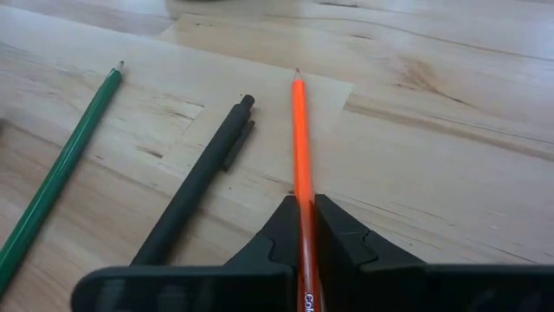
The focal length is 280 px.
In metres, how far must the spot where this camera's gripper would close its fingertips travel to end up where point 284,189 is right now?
0.01

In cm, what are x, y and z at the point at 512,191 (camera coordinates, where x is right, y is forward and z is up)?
(9.3, 11.1, -1.4)

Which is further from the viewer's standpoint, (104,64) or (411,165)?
(104,64)

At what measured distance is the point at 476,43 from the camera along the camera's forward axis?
16.4cm

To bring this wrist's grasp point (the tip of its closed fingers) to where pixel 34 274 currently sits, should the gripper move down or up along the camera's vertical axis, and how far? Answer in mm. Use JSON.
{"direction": "down", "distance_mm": 28}

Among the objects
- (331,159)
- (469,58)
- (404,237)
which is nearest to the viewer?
(404,237)

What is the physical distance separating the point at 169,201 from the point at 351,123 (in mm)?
93

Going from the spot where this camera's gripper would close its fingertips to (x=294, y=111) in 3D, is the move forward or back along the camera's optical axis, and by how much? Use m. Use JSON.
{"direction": "forward", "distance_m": 0.031}

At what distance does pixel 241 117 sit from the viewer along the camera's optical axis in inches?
5.43

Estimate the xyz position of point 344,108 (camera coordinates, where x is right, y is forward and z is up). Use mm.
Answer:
(34, 145, 25)

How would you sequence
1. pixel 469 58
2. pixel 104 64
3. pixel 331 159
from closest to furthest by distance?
1. pixel 331 159
2. pixel 469 58
3. pixel 104 64

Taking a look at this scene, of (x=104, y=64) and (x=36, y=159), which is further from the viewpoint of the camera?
(x=104, y=64)

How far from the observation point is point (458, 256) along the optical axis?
9.9 centimetres

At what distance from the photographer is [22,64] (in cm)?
20.1

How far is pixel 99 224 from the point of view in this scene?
4.74 inches

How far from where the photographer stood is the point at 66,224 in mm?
122

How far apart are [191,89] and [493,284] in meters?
0.16

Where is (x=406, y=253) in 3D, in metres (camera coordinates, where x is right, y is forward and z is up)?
(0.029, 0.063, -0.022)

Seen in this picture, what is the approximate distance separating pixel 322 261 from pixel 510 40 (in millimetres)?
176

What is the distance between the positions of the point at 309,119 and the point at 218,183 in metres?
0.06

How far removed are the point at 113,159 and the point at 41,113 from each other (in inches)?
2.76

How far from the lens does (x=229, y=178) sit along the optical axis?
127 millimetres

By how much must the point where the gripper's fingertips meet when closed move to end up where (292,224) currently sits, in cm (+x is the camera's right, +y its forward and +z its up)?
(-0.7, -3.1, -0.1)

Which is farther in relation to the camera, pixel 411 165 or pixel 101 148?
pixel 101 148

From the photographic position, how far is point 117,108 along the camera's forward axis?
0.16m

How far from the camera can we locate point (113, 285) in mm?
35

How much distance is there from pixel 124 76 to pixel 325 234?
168mm
